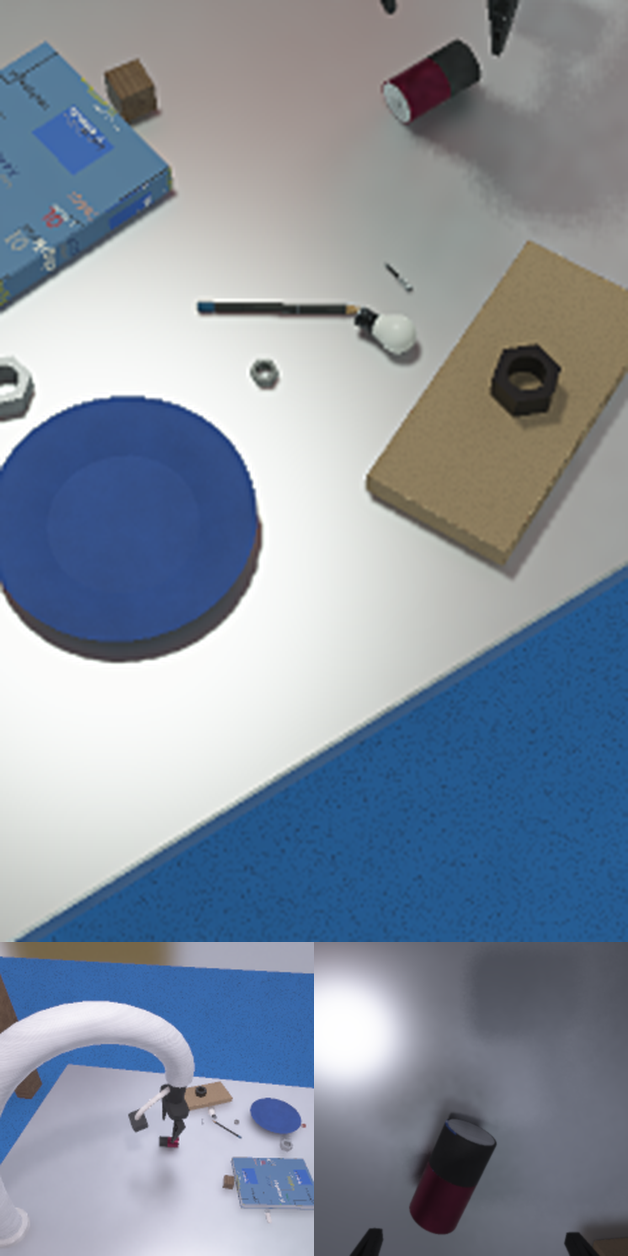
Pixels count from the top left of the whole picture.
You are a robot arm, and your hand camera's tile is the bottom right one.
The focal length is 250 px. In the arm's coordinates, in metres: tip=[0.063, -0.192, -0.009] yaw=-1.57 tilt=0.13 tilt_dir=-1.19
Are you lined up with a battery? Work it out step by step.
Battery: pixel (451, 1176)
Where the gripper would land: (461, 1184)
Offset right in the image ≈ -0.006 m
Offset up in the image ≈ 0.005 m
Image right, in the arm's axes = (cos(yaw), sin(yaw)) = (cos(-1.57), sin(-1.57)) = (0.001, -1.000)
Image up, in the arm's axes = (-sin(yaw), cos(yaw)) = (1.000, 0.001)
Move = offset right × image right + offset up × image up = -0.006 × (0.001, -1.000) + 0.005 × (1.000, 0.001) = (0.005, 0.006) m
Target = tip + move = (0.063, -0.192) + (0.005, 0.006) = (0.068, -0.186) m
Distance to move = √(0.005² + 0.006²) = 0.008 m
Lined up (within 0.02 m)? 0.008 < 0.02, so yes
